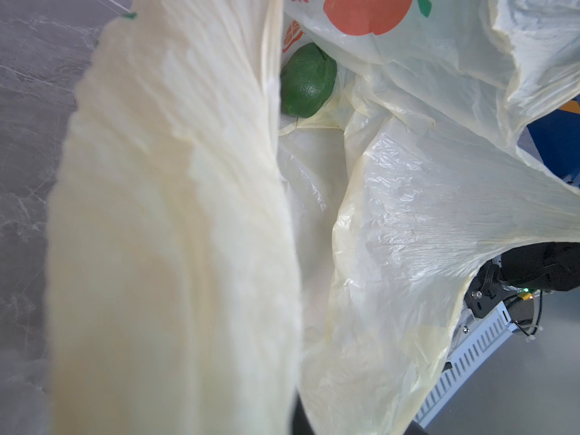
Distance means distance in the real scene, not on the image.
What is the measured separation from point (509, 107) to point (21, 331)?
1.235 feet

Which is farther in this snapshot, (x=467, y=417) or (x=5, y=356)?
(x=467, y=417)

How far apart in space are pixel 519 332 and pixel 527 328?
19 mm

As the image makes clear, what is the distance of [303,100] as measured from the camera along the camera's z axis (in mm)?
283

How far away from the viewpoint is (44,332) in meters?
0.19

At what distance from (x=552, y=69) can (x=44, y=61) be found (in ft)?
1.27

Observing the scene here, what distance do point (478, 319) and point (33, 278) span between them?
542 millimetres

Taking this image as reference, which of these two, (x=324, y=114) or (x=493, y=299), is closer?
(x=324, y=114)

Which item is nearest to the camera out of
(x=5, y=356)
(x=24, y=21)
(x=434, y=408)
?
(x=5, y=356)

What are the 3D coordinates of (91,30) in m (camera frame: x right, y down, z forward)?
(-0.211, -0.186, 0.239)

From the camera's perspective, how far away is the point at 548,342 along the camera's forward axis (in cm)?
44.4

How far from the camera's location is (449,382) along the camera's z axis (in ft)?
1.14

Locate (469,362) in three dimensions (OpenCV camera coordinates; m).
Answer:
(0.251, 0.190, 0.368)

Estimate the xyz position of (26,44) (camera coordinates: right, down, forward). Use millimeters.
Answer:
(-256, -158, 214)

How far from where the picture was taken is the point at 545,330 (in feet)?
1.46

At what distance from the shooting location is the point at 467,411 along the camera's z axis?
35.2cm

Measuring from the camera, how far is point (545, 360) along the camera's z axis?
1.416ft

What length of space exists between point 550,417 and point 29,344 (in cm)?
68.1

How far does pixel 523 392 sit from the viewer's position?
400 mm

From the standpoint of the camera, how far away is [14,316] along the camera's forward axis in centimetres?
18.5

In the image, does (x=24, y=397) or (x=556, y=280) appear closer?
(x=24, y=397)

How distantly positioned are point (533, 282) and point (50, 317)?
22.50 inches

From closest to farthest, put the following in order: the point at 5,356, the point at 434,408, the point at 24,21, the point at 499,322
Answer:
the point at 5,356 < the point at 24,21 < the point at 434,408 < the point at 499,322
